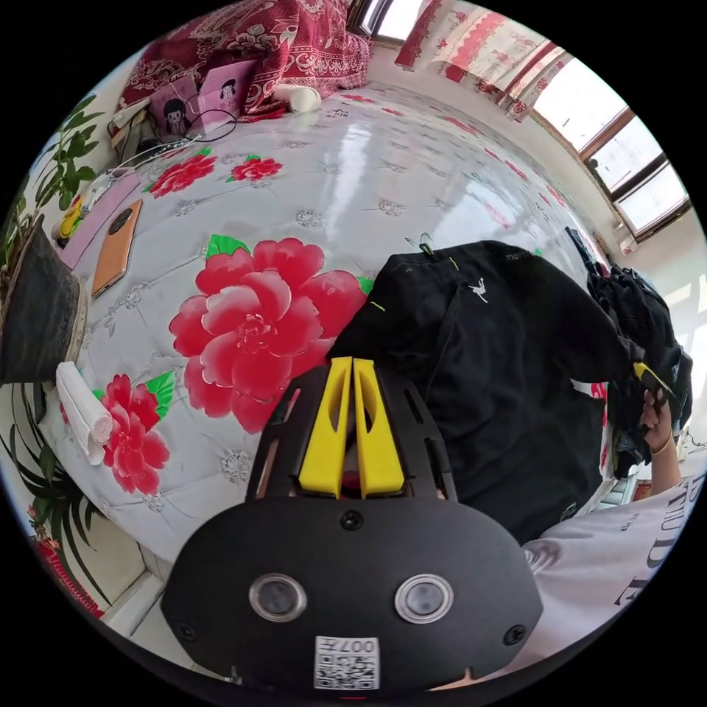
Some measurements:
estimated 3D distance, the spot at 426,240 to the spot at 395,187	155 mm
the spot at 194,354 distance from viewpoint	206 mm
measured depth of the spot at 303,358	233 mm
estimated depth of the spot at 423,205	338 mm
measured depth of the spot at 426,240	313 mm
